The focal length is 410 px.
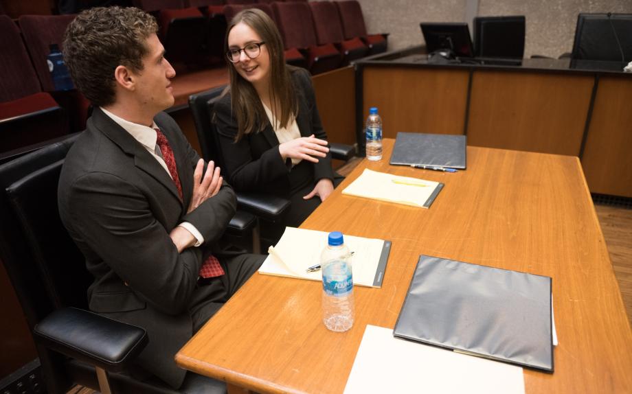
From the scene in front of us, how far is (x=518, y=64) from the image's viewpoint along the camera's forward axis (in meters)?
3.03

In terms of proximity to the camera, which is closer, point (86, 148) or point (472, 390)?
point (472, 390)

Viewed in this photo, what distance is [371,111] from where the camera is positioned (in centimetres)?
170

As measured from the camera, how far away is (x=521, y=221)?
119 centimetres

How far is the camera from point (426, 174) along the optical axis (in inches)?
60.6

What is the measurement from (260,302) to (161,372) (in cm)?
31

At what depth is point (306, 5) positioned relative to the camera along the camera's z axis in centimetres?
488

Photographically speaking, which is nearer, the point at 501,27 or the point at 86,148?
the point at 86,148

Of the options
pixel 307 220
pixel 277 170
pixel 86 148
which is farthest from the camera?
pixel 277 170

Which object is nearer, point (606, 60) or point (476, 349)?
point (476, 349)

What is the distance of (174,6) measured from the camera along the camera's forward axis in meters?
3.98

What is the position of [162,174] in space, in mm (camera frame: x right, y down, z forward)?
(-405, -59, 1089)

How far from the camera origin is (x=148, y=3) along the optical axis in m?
3.70

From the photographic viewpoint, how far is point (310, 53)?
4.45 meters

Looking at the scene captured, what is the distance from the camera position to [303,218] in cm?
176

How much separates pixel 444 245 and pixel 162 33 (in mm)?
3372

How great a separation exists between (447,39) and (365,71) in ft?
2.44

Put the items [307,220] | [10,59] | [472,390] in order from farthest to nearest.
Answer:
[10,59], [307,220], [472,390]

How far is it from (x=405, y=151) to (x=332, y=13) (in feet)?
13.7

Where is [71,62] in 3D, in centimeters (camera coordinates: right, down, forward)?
(-59, -33, 99)

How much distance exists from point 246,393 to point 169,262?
0.36 metres

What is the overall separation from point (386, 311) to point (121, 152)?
2.42 feet

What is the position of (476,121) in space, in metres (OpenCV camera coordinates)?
(1.21, -0.57, 3.12)
